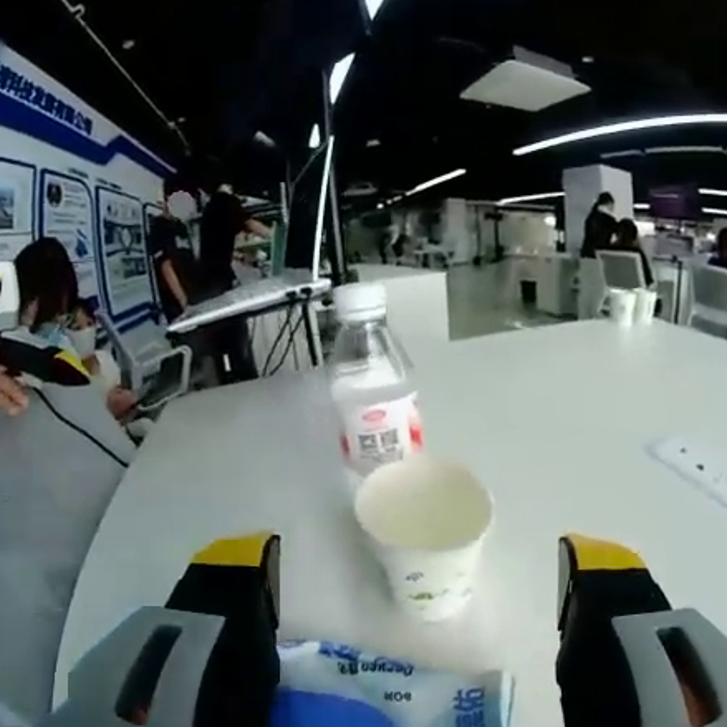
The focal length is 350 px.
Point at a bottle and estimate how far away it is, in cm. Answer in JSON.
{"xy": [371, 388], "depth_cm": 20.2}
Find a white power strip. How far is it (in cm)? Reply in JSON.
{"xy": [694, 462], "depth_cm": 27.1}
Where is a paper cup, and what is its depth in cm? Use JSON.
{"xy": [423, 509], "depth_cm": 16.8}
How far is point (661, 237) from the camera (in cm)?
255.6
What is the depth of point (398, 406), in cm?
20.8
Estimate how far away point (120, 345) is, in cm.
124.3
